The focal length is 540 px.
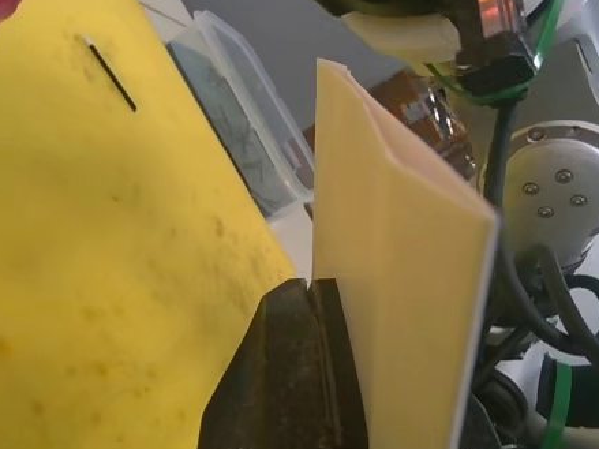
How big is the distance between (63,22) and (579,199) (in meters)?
0.297

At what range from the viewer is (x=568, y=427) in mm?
310

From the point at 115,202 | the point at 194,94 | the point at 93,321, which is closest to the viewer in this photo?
the point at 93,321

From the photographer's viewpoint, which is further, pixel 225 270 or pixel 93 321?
pixel 225 270

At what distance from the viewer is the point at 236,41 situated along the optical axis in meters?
0.534

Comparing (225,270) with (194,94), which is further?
(194,94)

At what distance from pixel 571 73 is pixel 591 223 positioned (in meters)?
0.060

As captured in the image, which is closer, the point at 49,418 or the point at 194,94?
the point at 49,418

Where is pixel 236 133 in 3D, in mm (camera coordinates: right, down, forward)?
(-58, -82, 492)

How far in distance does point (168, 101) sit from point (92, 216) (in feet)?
0.617

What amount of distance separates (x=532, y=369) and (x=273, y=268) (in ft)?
0.652

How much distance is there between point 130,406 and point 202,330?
84 mm

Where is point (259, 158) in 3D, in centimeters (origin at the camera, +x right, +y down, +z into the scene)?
(-3.6, -5.8, 48.7)

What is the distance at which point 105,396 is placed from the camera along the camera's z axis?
0.195 meters

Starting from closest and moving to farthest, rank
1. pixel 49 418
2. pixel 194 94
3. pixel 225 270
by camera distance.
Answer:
1. pixel 49 418
2. pixel 225 270
3. pixel 194 94

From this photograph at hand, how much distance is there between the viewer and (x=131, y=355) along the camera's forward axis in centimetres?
22.1

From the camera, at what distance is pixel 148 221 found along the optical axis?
295mm

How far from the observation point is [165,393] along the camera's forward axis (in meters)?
0.228

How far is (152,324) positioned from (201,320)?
0.154 ft

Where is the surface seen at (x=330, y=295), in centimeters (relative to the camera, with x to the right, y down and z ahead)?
(0.4, 1.0, 7.5)

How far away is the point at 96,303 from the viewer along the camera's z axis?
0.219m

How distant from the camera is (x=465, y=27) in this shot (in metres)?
0.131

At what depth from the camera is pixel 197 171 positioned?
15.45 inches
